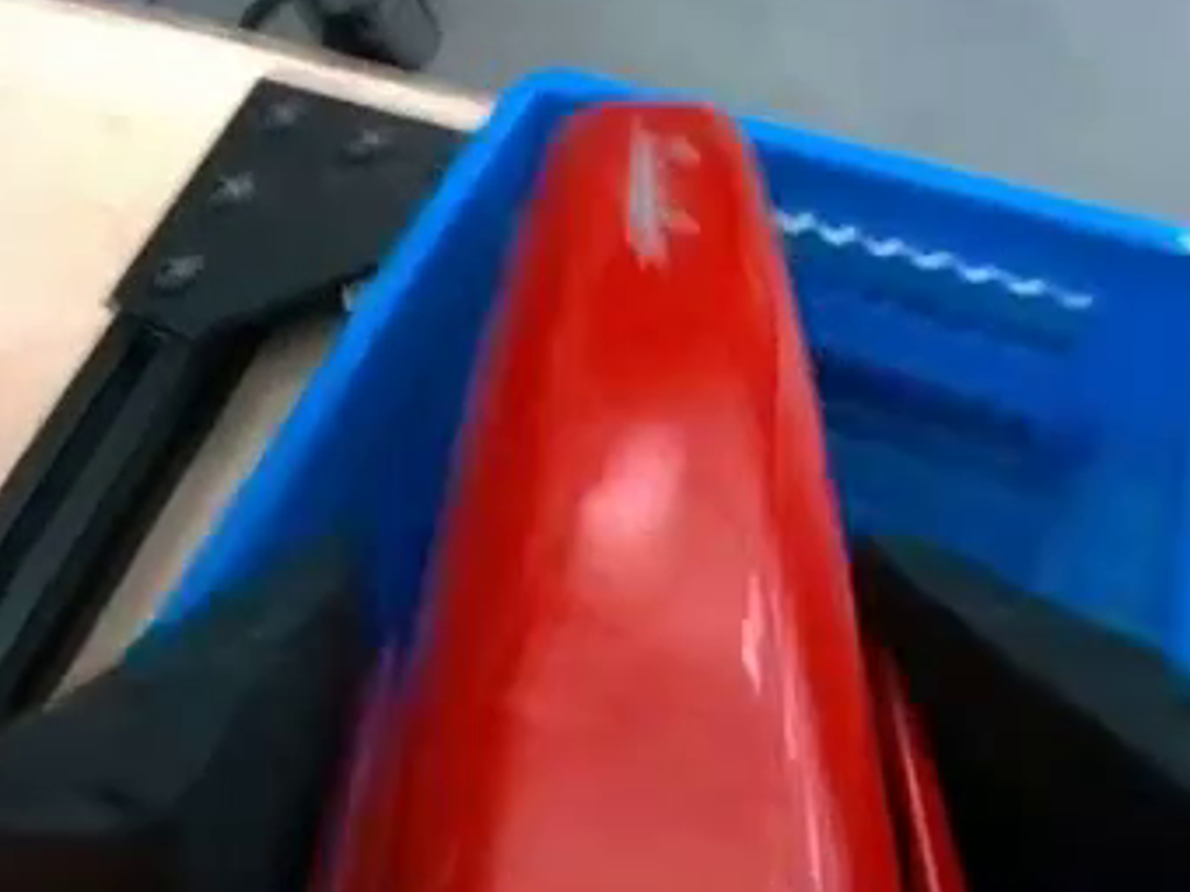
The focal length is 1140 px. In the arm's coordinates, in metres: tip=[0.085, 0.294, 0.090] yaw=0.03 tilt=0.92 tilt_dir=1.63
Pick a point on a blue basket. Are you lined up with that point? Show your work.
Blue basket: pixel (1037, 327)
Spot straight below the gripper: (602, 589)
Error right in the picture ≈ 0.067 m
Error up in the picture ≈ 0.052 m
Picture right, in the arm's axes = (cos(yaw), sin(yaw)) = (cos(0.03), sin(0.03)) = (1.000, 0.030)
Picture up, in the arm's axes = (-sin(yaw), cos(yaw)) = (-0.030, 1.000)
Move = error right × picture right + error up × picture up = 0.067 × (1.000, 0.030) + 0.052 × (-0.030, 1.000) = (0.065, 0.054) m
New position = tip + move = (0.085, 0.294) + (0.065, 0.054) = (0.150, 0.348) m
Length of the move = √(0.065² + 0.054²) = 0.085 m
Lined up (within 0.02 m)? 0.085 ≥ 0.02, so no
